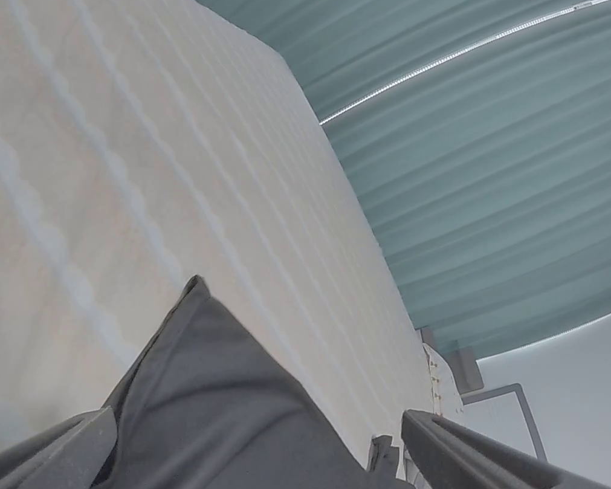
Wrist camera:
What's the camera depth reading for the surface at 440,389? Close to 4.2 feet.
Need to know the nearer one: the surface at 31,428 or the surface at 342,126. That would be the surface at 31,428.
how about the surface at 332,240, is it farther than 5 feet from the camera no
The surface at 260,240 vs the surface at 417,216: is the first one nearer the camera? yes
